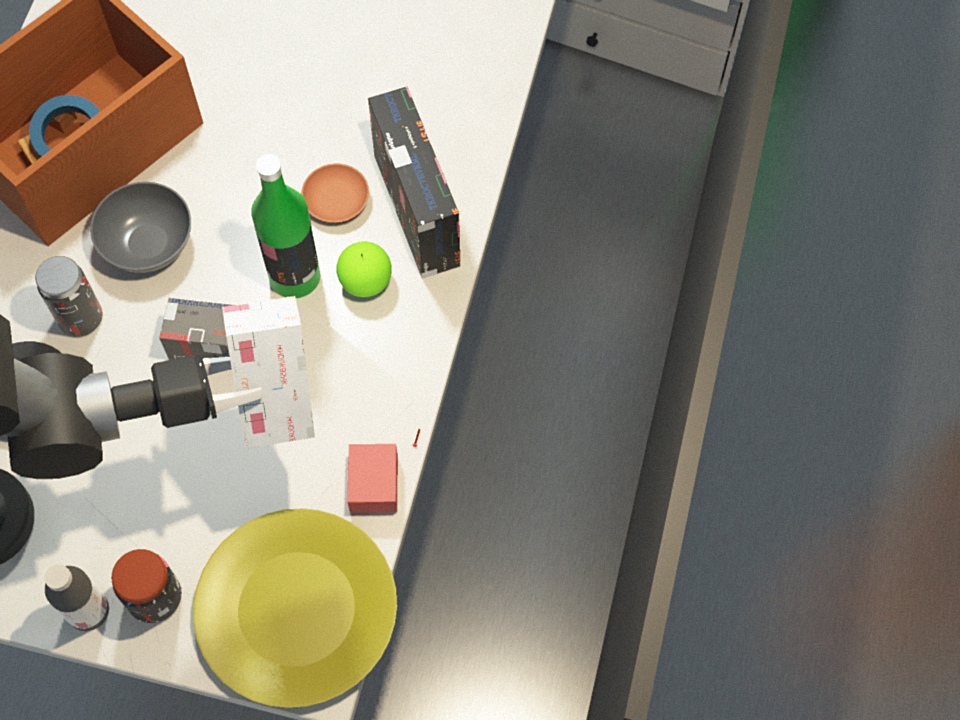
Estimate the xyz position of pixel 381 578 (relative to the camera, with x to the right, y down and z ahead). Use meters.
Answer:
(-0.129, 0.286, 1.956)

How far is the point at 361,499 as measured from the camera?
1.97 m

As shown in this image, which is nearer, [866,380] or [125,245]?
[125,245]

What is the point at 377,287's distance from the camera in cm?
210.3

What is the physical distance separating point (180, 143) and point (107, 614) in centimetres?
72.6

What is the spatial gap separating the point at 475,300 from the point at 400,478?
1.20 metres

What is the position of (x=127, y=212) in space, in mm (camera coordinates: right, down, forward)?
(-515, -216, 2184)

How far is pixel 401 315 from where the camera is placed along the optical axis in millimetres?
2134

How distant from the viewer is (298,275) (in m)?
2.08

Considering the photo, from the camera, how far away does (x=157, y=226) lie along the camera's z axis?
7.179 ft

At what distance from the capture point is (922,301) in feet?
10.47

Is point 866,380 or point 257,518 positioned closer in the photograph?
point 257,518

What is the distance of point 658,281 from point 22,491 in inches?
63.51

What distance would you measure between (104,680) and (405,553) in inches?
24.54

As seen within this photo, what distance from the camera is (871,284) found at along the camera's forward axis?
10.529ft

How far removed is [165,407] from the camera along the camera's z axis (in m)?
1.72

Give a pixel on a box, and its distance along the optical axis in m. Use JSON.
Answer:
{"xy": [372, 478], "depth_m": 1.984}

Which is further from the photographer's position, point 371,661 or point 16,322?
point 16,322
